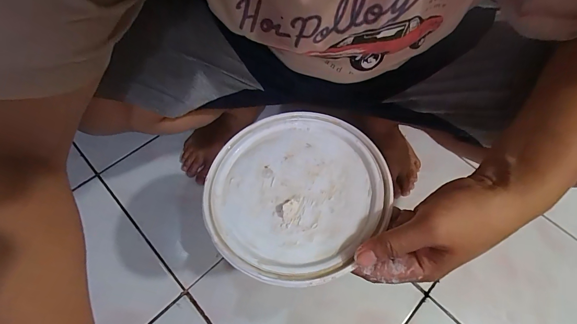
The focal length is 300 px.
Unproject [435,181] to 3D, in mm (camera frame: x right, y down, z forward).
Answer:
(330, 43, 682)

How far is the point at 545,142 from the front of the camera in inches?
9.65

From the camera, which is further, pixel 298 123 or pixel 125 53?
pixel 298 123

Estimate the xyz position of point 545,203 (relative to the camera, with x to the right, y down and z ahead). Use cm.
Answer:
(19.4, 3.1, 22.8)

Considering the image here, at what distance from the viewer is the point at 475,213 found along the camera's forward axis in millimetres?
223

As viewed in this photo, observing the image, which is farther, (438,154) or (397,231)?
(438,154)

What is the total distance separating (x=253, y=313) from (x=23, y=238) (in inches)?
15.47

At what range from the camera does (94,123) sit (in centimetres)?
29.8

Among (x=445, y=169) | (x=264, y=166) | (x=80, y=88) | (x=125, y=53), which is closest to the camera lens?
(x=80, y=88)

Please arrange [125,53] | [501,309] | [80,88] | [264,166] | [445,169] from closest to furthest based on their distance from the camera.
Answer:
[80,88] → [125,53] → [264,166] → [501,309] → [445,169]

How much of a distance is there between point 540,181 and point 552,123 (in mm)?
61

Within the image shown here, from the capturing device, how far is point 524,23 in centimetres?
30.6

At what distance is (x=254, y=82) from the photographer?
0.403 metres

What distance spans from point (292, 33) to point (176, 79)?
0.420 feet

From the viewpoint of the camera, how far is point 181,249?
1.859 feet

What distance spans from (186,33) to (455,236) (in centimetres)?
30.2

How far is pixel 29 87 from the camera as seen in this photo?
19.7cm

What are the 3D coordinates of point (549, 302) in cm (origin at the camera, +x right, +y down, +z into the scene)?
(46.7, 25.1, 54.3)

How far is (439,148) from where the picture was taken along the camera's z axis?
0.690m

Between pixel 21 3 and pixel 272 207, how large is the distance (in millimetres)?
228

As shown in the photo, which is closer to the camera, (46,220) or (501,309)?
(46,220)

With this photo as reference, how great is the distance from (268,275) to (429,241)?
13.1 cm

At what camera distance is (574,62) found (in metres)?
0.281
